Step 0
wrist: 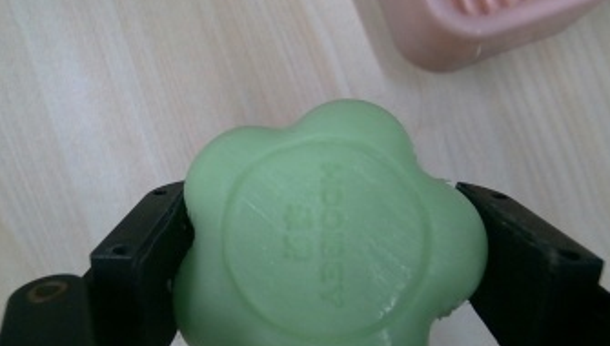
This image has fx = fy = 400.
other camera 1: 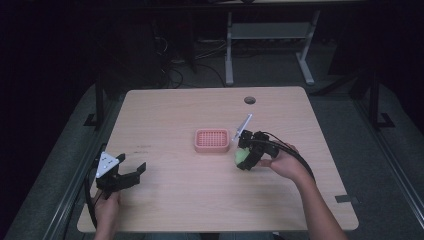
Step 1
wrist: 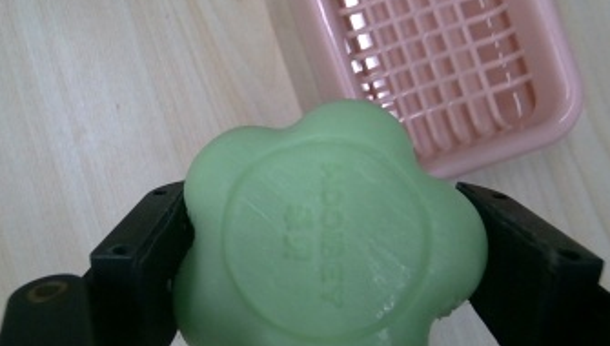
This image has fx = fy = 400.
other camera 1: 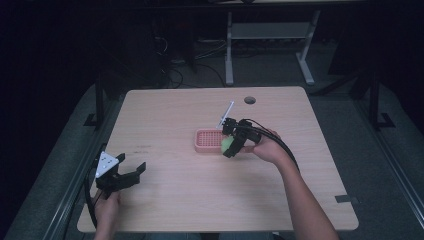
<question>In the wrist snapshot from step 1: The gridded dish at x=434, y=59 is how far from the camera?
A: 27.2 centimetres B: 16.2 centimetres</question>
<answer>B: 16.2 centimetres</answer>
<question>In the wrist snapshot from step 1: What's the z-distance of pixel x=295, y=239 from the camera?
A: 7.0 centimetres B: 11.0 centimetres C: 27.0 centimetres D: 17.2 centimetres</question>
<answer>A: 7.0 centimetres</answer>
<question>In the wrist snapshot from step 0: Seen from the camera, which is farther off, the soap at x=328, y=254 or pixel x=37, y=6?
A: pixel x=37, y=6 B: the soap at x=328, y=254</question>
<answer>A: pixel x=37, y=6</answer>
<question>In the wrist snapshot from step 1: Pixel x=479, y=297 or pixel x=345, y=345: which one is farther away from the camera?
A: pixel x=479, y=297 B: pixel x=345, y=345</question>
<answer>A: pixel x=479, y=297</answer>
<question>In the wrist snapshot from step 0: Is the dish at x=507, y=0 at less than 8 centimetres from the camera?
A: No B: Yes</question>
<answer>A: No</answer>
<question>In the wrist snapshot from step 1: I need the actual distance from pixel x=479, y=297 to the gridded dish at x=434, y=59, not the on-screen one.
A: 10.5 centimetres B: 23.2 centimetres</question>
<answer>A: 10.5 centimetres</answer>
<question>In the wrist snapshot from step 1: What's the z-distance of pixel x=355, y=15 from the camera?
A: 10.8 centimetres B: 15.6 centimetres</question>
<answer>B: 15.6 centimetres</answer>
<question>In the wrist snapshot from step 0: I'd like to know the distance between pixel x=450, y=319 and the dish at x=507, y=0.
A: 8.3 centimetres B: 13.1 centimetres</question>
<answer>B: 13.1 centimetres</answer>
